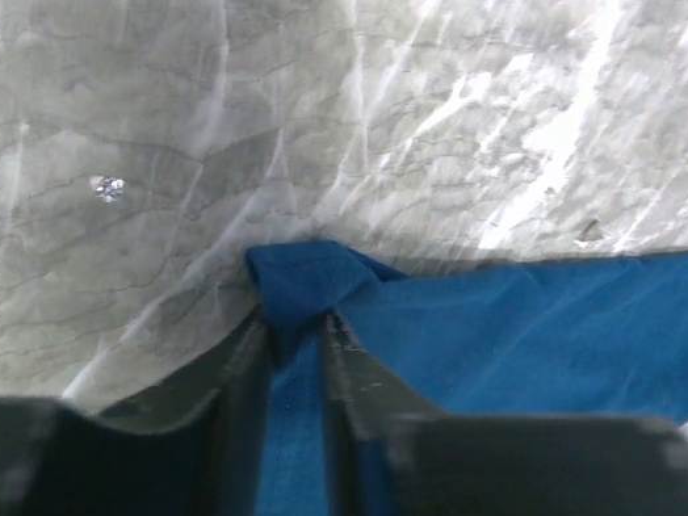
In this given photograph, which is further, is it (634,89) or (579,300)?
(579,300)

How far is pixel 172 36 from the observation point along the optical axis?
0.346ft

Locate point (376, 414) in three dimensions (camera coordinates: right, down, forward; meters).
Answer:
(0.005, 0.022, 0.074)

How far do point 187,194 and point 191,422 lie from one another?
7.1 cm

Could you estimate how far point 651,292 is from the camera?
241 mm

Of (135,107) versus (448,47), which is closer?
(135,107)

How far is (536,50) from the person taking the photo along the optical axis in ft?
0.503

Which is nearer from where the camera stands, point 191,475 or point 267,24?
point 191,475

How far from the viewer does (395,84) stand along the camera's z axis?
0.447ft

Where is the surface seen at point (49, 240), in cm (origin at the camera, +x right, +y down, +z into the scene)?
(-6.7, -0.4, 11.2)

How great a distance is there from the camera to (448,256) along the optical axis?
0.177 metres

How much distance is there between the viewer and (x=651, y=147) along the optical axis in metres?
0.202

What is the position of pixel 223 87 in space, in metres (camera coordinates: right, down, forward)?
(-0.027, -0.039, 0.115)

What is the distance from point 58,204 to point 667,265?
0.246 m

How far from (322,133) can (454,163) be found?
4.7 cm

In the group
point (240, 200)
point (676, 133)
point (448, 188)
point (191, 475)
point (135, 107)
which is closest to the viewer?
point (191, 475)

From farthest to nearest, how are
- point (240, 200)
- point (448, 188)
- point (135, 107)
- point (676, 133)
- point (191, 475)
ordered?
point (676, 133)
point (448, 188)
point (240, 200)
point (135, 107)
point (191, 475)

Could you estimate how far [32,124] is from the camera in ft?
0.329

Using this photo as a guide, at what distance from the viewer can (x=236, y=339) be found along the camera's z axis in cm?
11.2

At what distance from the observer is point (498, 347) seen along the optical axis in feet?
0.663

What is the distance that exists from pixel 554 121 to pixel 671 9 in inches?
2.08

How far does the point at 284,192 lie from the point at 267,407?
6.5cm

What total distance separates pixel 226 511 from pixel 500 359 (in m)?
0.146
